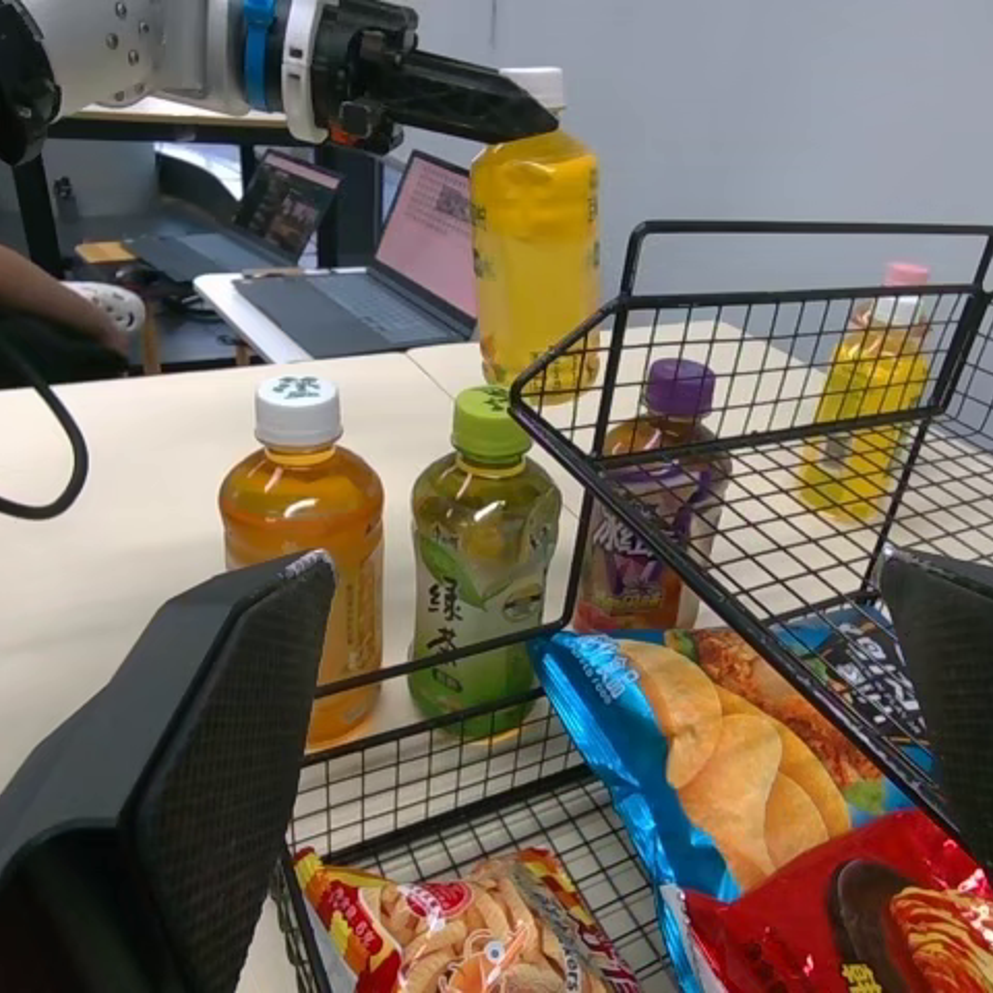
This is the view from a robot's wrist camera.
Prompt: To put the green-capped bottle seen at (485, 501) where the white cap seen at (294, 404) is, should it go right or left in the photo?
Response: left

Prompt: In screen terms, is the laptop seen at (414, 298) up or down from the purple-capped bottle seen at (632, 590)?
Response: up

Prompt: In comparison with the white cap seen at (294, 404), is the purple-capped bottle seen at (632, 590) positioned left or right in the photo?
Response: right

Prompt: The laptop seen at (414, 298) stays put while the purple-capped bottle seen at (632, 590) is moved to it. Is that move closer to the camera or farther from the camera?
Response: farther

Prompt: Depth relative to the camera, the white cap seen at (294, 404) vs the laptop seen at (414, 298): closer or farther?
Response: closer

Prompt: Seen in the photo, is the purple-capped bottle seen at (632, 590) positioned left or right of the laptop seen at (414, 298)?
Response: right

